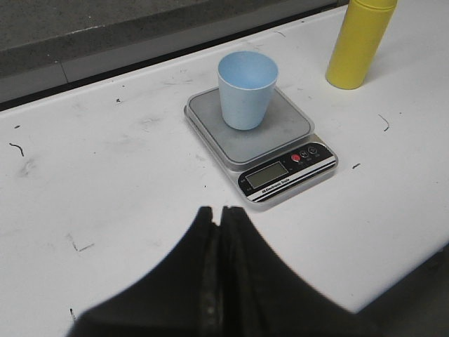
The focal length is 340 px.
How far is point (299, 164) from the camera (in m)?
0.46
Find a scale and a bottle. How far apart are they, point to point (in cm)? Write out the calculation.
Scale: at (273, 161), depth ~ 45.5 cm
Bottle: at (367, 17), depth ~ 48.8 cm
Gap across the image ~ 24.2 cm
Depth gap = 48.8 - 45.5 = 3.3 cm
Distance = sqrt(gap across the image**2 + depth gap**2) = sqrt(24.2**2 + 3.3**2) = 24.4 cm
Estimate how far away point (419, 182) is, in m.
0.47
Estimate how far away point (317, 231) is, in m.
0.42
